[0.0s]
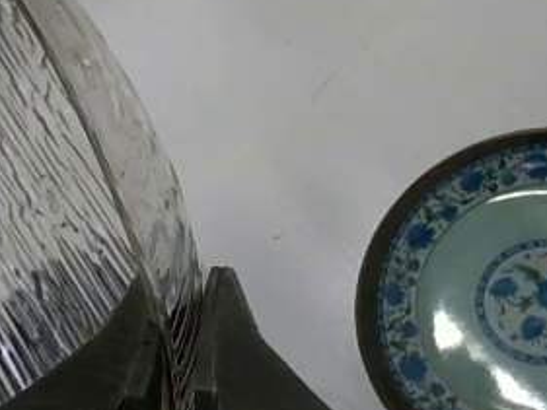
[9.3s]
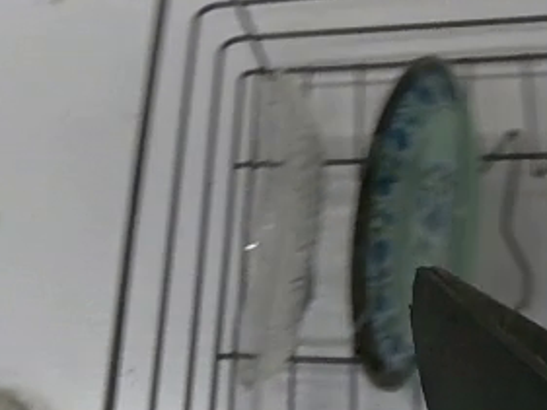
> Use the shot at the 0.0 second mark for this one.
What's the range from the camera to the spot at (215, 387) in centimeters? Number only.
9
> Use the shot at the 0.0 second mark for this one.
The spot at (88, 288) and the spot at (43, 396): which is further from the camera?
spot at (88, 288)
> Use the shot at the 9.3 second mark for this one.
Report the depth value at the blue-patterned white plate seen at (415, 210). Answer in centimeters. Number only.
36
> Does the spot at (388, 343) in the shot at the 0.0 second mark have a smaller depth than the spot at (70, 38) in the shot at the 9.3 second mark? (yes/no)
yes
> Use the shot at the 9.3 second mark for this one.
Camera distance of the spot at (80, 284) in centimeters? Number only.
45
